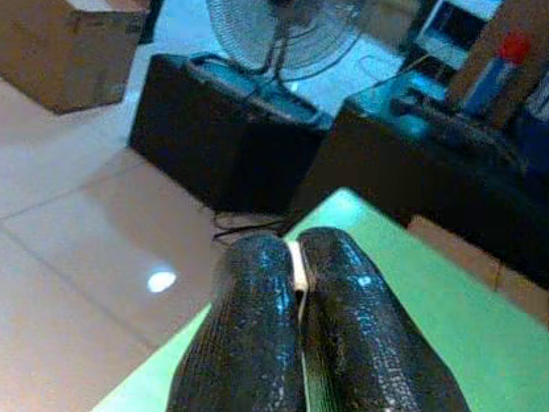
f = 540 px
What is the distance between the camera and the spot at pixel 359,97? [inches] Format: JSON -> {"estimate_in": 36.7}
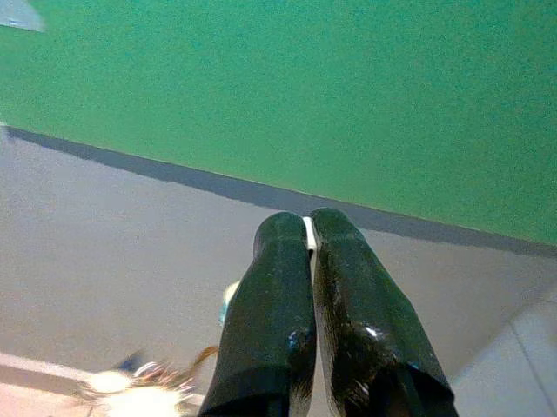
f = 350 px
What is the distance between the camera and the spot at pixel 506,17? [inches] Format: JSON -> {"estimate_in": 8.4}
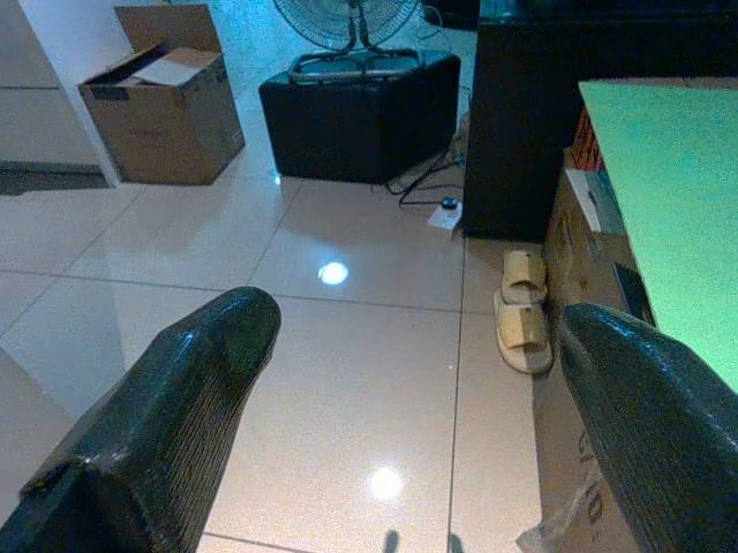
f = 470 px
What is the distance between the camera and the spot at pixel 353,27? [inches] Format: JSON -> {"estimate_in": 47.8}
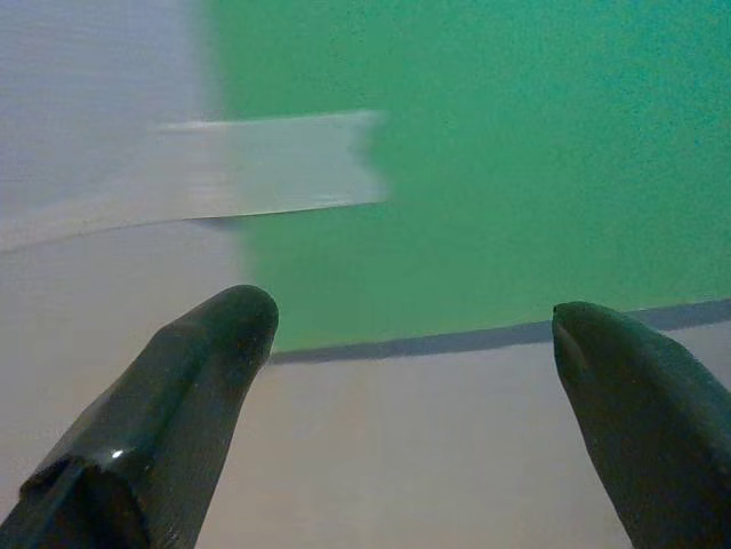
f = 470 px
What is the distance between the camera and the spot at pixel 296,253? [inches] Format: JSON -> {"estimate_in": 9.3}
